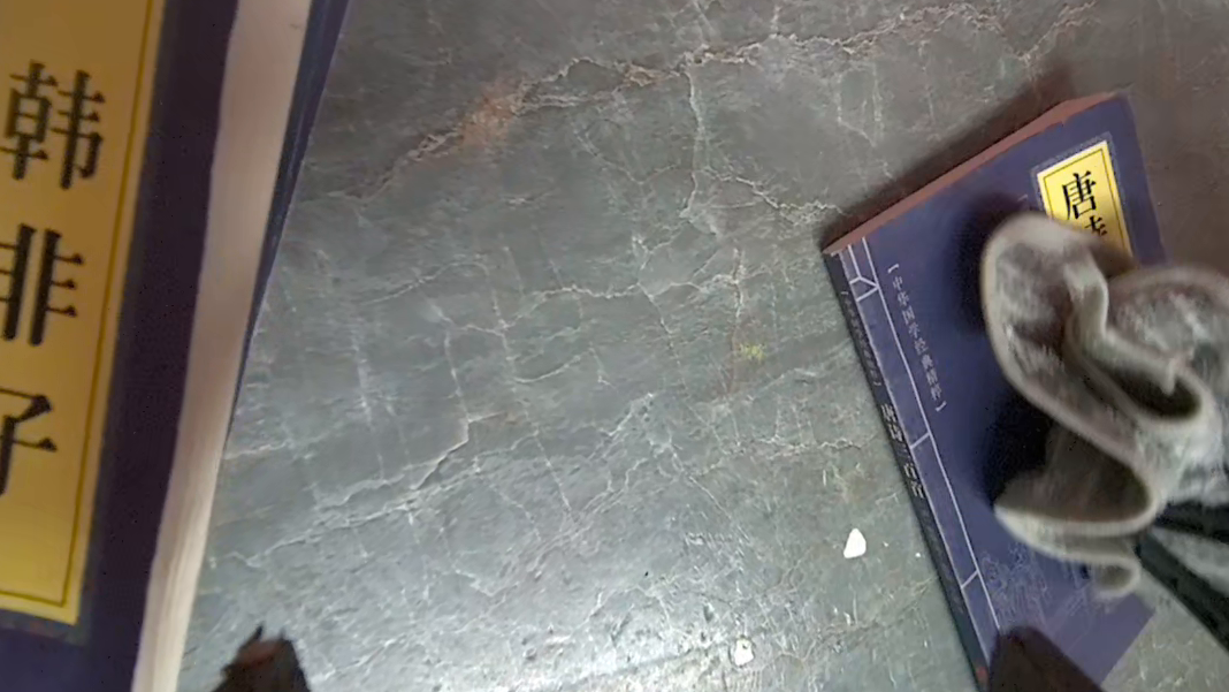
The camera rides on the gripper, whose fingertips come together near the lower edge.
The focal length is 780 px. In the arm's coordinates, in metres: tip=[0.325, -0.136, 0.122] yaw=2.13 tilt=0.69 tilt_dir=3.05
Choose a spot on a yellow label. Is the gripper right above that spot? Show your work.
Yellow label: at (9, 385)
Going straight down, the gripper lands at: (452, 476)
Gap right in the picture ≈ -0.077 m
Gap up in the picture ≈ 0.031 m
Picture right, in the arm's axes = (cos(yaw), sin(yaw)) = (cos(2.13), sin(2.13)) = (-0.531, 0.848)
Picture up, in the arm's axes = (-sin(yaw), cos(yaw)) = (-0.848, -0.531)
Move = gap right × picture right + gap up × picture up = -0.077 × (-0.531, 0.848) + 0.031 × (-0.848, -0.531) = (0.015, -0.082) m
Goal = tip + move = (0.325, -0.136) + (0.015, -0.082) = (0.340, -0.218) m
Length of the move = √(0.015² + (-0.082)²) = 0.083 m
Lined up (within 0.02 m)? 0.083 ≥ 0.02, so no
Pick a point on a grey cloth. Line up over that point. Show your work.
Grey cloth: at (1145, 356)
Going straight down, the gripper lands at: (452, 476)
Gap right in the picture ≈ 0.196 m
Gap up in the picture ≈ 0.023 m
Picture right, in the arm's axes = (cos(yaw), sin(yaw)) = (cos(2.13), sin(2.13)) = (-0.531, 0.848)
Picture up, in the arm's axes = (-sin(yaw), cos(yaw)) = (-0.848, -0.531)
Move = gap right × picture right + gap up × picture up = 0.196 × (-0.531, 0.848) + 0.023 × (-0.848, -0.531) = (-0.124, 0.154) m
Goal = tip + move = (0.325, -0.136) + (-0.124, 0.154) = (0.201, 0.018) m
Length of the move = √((-0.124)² + 0.154²) = 0.198 m
Lined up before moving (within 0.02 m)? 0.198 ≥ 0.02, so no
